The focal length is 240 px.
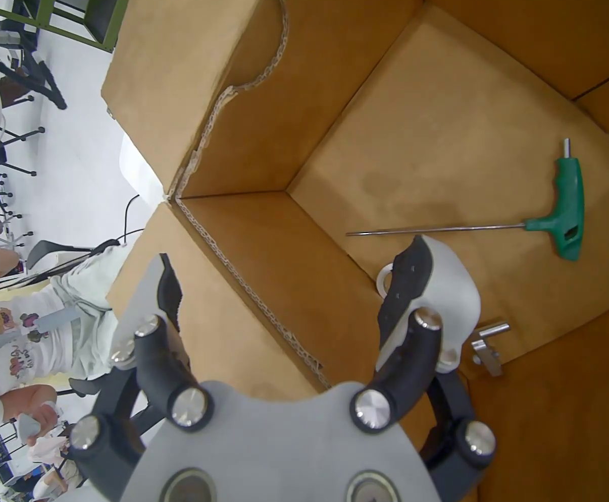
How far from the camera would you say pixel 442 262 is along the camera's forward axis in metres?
0.086

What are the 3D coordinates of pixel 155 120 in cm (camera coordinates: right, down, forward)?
(-10.3, -8.9, 15.2)

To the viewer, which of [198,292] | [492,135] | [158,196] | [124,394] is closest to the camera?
[124,394]

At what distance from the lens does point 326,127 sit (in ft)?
0.801

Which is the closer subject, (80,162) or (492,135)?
(492,135)

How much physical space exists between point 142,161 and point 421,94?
442mm

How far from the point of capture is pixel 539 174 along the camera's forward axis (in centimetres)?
18.6

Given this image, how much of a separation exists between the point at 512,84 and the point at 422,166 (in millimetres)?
90

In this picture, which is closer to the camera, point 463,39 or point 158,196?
point 463,39

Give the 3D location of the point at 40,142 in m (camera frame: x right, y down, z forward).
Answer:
(-2.471, -1.011, 1.887)

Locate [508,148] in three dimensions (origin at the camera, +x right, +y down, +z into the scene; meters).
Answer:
(0.167, -0.084, 0.191)

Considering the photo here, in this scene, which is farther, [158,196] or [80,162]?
[80,162]

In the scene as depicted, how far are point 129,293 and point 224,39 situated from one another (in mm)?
196

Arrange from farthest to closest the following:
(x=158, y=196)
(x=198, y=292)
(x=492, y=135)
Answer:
(x=158, y=196) → (x=492, y=135) → (x=198, y=292)

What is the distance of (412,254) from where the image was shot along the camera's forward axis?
98mm

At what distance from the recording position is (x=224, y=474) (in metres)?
0.047

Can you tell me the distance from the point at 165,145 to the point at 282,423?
0.570ft

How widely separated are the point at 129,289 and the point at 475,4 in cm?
34.8

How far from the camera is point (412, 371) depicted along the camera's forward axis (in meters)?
0.066

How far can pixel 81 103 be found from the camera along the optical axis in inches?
58.95

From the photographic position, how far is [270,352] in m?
0.146

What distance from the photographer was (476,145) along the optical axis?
0.657 feet

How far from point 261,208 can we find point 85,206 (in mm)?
2236
